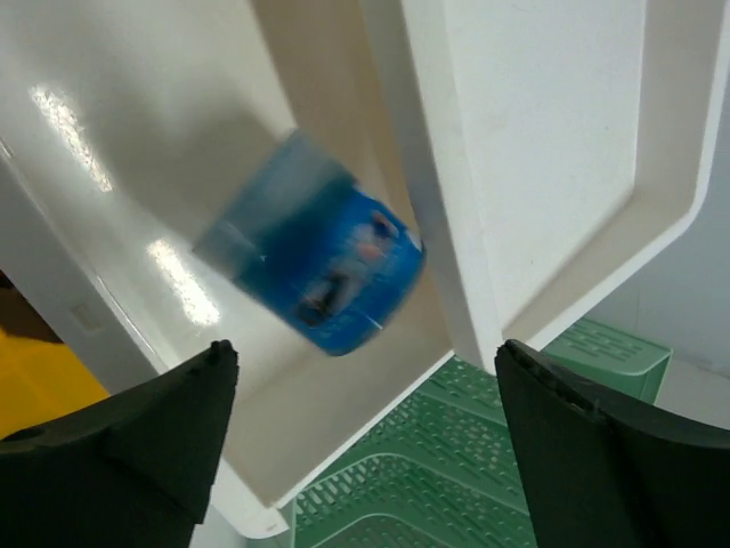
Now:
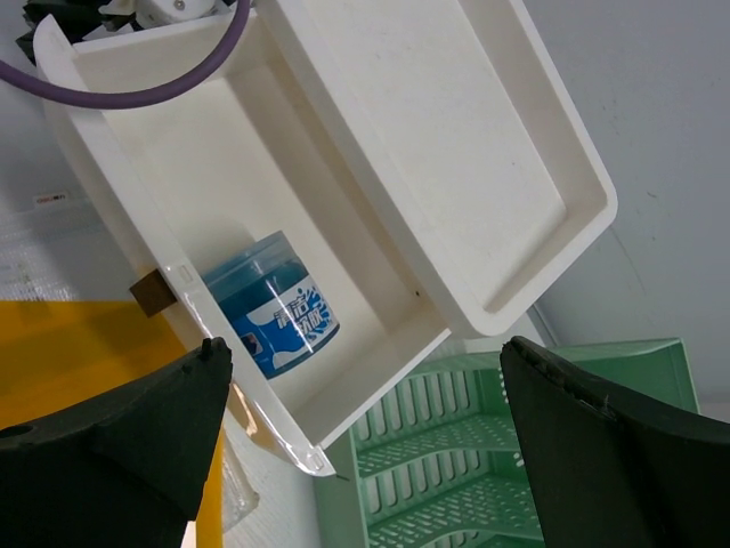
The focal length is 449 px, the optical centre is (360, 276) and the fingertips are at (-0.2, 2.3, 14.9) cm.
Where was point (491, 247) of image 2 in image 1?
[537, 249]
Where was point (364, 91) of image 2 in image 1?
out of view
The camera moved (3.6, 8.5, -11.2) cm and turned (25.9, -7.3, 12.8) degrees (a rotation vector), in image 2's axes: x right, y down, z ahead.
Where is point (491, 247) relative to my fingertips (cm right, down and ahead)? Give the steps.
Match in image 1: (537, 249)
Lens distortion: small
With the camera's turn undone = (537, 249) rotated by (-25.9, 7.3, -12.8) degrees = (633, 412)
Shift in y = 412 − 247 = 165 px
Pixels from centre = 412 − 276 = 136 px
Depth = (focal length × move down − pixels from centre × move ahead) ÷ shift = (449 × 8.5 − 136 × (-11.2)) ÷ 165 = (3816.5 − (-1523.2)) ÷ 165 = 5339.7 ÷ 165 = 32.4 cm
Right of the camera = (x − centre x) × depth ÷ focal length = (491 − 360) × 32.4 ÷ 449 = 9.5 cm
Down from the camera = (y − centre y) × depth ÷ focal length = (247 − 276) × 32.4 ÷ 449 = -2.1 cm
From the fingertips = (right, down, depth) − fingertips = (9.5, -2.1, 32.4) − (-0.2, 2.3, 14.9) = (9.7, -4.4, 17.5) cm
Between the fingers? no
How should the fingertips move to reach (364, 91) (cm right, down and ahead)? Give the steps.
Match in image 1: out of view, so can't triangulate
Depth by eye ≈ 28.1 cm
Right of the camera = (x − centre x) × depth ÷ focal length = (364 − 360) × 28.1 ÷ 449 = 0.3 cm
Down from the camera = (y − centre y) × depth ÷ focal length = (91 − 276) × 28.1 ÷ 449 = -11.6 cm
From the fingertips = (right, down, depth) − fingertips = (0.3, -11.6, 28.1) − (-0.2, 2.3, 14.9) = (0.5, -13.9, 13.2) cm
Between the fingers? no
